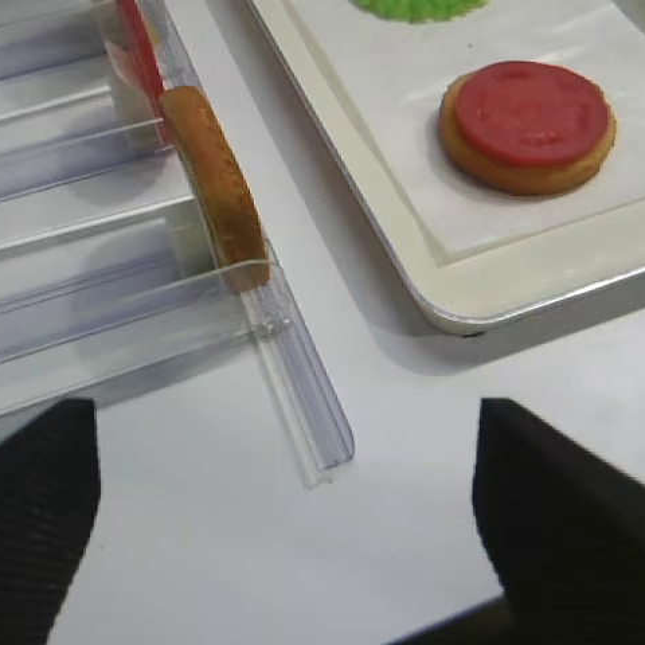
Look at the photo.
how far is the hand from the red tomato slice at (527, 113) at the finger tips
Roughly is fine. 32 centimetres
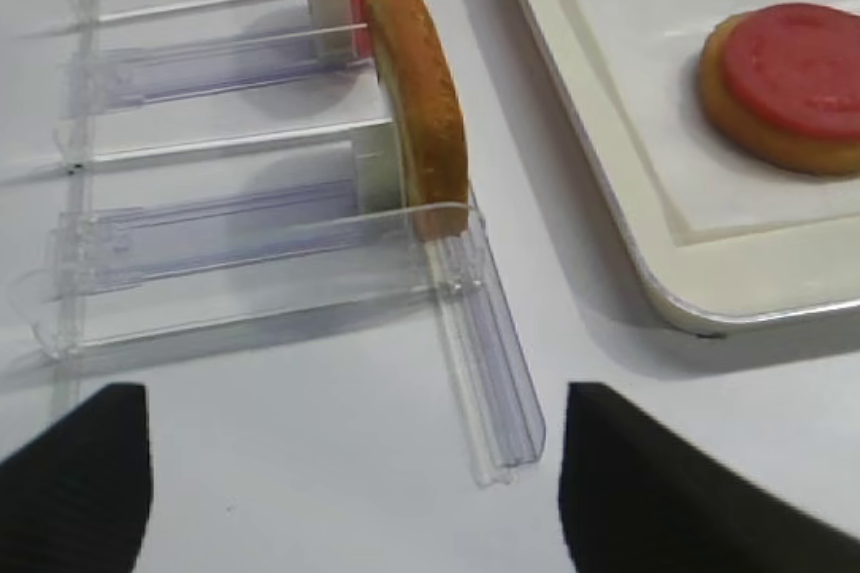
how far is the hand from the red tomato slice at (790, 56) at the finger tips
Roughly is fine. 33 centimetres
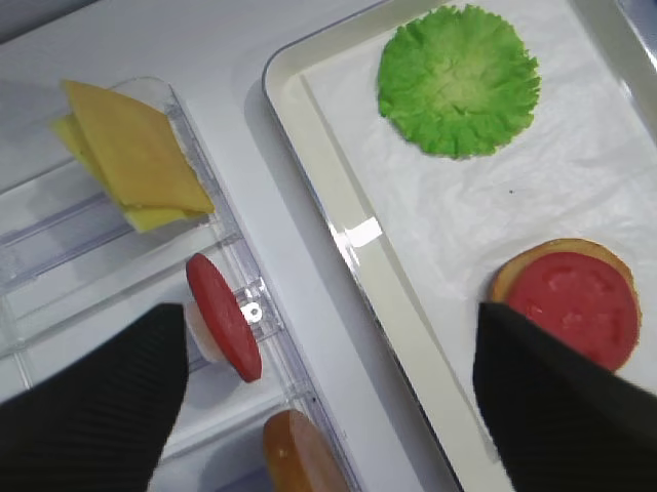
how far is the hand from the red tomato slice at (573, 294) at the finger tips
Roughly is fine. 26 centimetres
